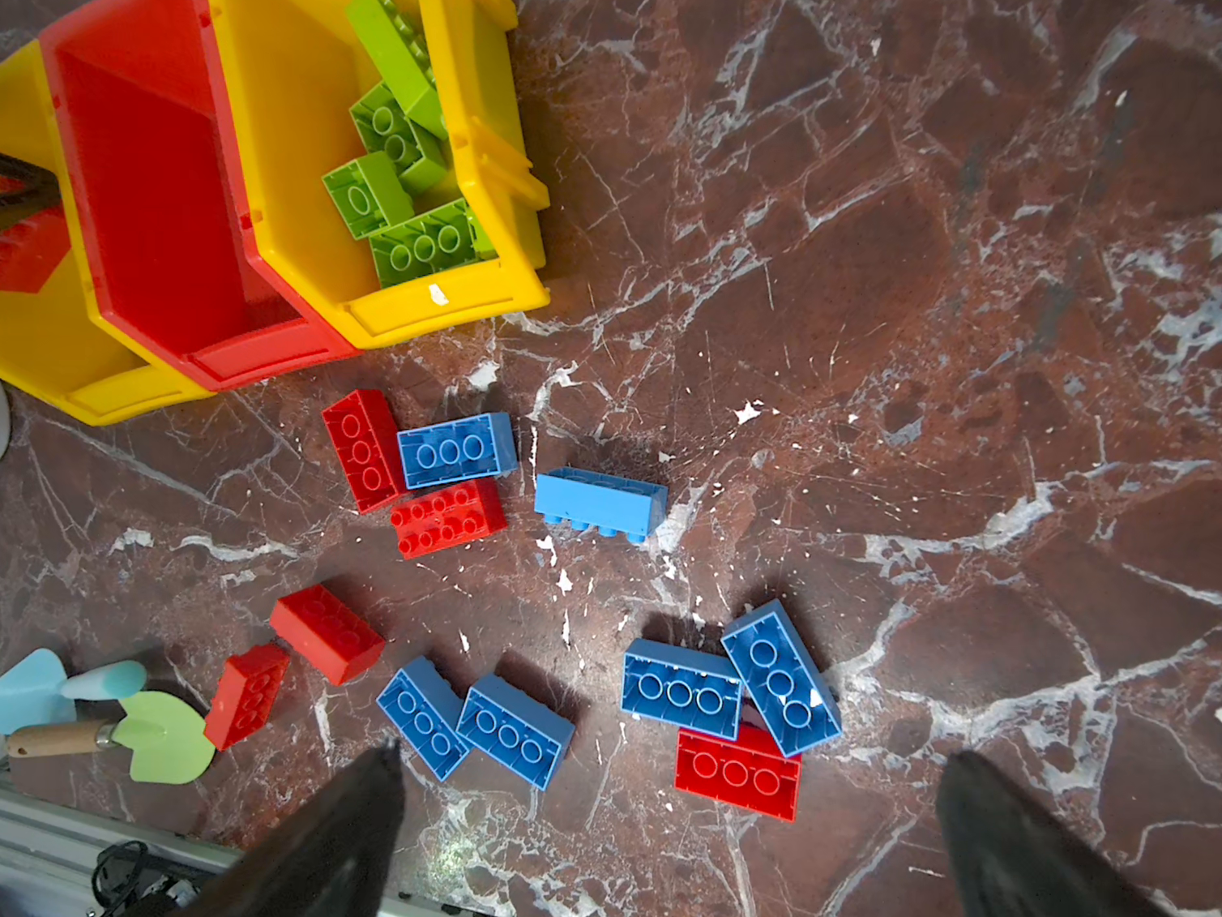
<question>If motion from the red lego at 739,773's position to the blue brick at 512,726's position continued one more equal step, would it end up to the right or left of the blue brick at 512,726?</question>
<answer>Left</answer>
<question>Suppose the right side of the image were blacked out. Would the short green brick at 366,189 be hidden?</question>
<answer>No</answer>
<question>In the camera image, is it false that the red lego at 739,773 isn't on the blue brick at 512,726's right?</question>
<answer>Yes</answer>
